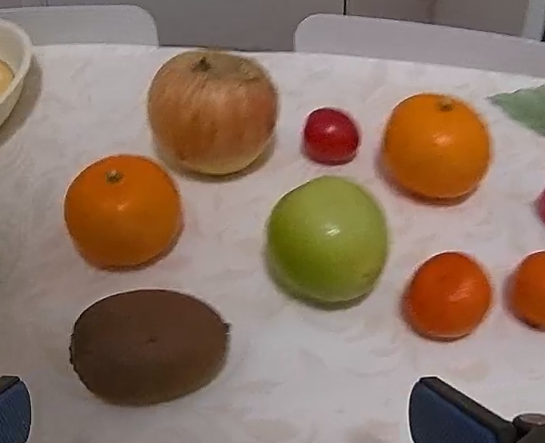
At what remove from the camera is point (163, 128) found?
31.1 centimetres

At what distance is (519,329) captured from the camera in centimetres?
26.5

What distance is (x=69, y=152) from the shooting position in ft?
1.176

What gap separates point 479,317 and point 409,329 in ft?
0.115

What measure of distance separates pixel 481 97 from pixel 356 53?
0.093 metres

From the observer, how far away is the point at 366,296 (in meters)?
0.281

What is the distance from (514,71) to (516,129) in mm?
53

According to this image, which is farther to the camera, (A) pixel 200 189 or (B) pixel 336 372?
(A) pixel 200 189

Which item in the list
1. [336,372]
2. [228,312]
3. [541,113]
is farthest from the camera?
[541,113]

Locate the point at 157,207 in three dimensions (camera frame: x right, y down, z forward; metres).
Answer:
(-0.054, -0.007, 0.279)

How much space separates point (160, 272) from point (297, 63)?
196mm

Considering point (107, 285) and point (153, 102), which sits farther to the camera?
point (153, 102)

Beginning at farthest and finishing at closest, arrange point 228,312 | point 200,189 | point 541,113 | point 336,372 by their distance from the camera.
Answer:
point 541,113
point 200,189
point 228,312
point 336,372

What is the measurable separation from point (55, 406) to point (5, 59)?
0.988ft

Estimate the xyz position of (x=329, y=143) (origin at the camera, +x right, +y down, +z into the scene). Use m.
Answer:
(0.032, -0.044, 0.333)

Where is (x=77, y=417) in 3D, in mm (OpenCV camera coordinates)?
(-83, 85, 238)

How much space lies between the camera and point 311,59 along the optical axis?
1.353 ft

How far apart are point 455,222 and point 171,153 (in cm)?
15.8

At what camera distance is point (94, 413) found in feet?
0.785

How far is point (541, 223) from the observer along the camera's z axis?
0.311 m

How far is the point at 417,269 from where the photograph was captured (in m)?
0.264

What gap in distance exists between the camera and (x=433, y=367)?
25.3 cm
